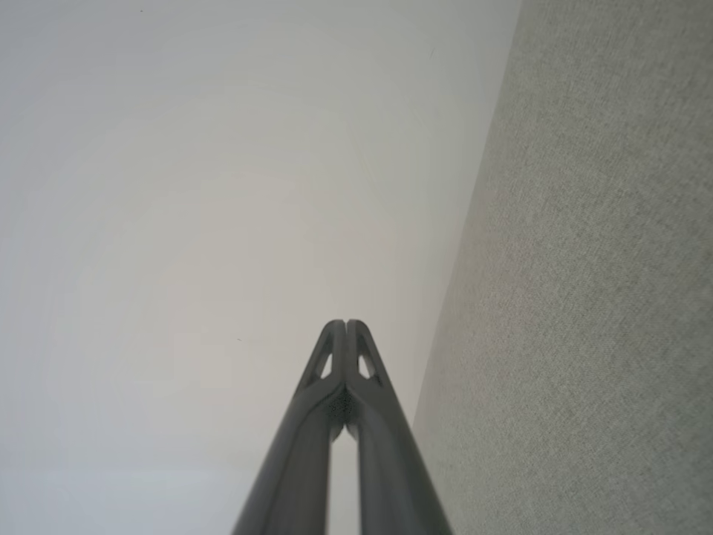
Could you check which is nearer to the camera, the point at (668, 356) or the point at (386, 137)?
the point at (668, 356)
What is the distance between the camera and the point at (149, 107)?
45.6 centimetres
Estimate the distance from the camera to the point at (113, 412).
68.8 centimetres
Find the distance between the point at (366, 125) and the camera.
50.3 centimetres
